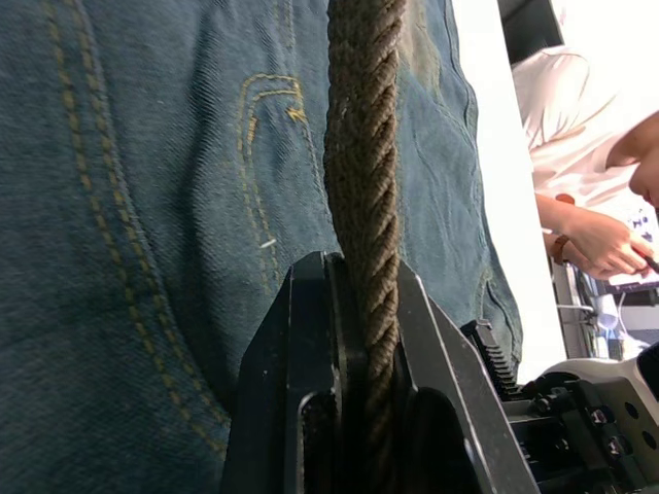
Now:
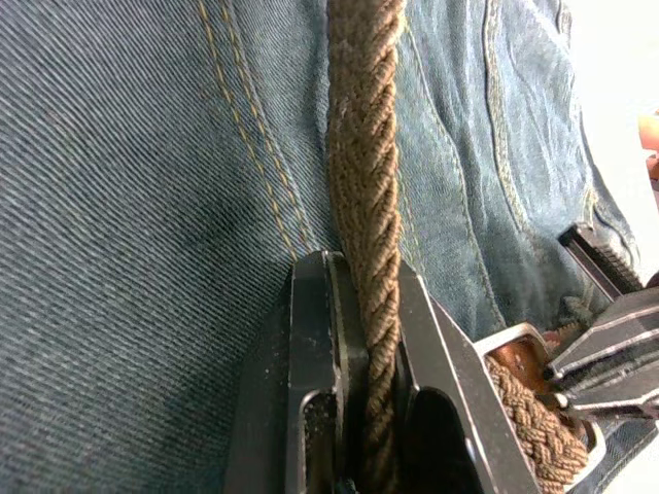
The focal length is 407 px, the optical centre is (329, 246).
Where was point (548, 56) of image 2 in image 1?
[450, 147]
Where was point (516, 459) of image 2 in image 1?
on the gripper
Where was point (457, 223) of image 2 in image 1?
hidden
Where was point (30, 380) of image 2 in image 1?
out of view
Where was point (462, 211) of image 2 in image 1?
hidden
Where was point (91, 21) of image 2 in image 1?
out of view
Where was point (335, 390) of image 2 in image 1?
on the gripper
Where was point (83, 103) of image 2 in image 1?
out of view
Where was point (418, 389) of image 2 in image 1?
on the gripper
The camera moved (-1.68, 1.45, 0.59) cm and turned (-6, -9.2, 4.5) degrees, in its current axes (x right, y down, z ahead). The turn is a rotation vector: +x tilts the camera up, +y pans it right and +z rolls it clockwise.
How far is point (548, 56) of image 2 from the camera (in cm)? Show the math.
Match in image 1: (450, 147)
Lens distortion: small
With the camera's turn undone = (450, 147) rotated by (6, 9.2, -4.5) degrees = (520, 79)
Disparity in x = 520 − 548 = -28 px
Pixels from centre = 520 − 329 = 191 px
Depth = (focal length × move right − pixels from centre × move ahead) / disparity = (407 × (-1.68) − 191 × 0.59) / (-28) = (-683.76 − 112.69) / (-28) = -796.45 / (-28) = 28.4 cm
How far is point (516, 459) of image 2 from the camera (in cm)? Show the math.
Match in image 1: it moves with the camera, so can't triangulate
Depth by eye ≈ 5.2 cm
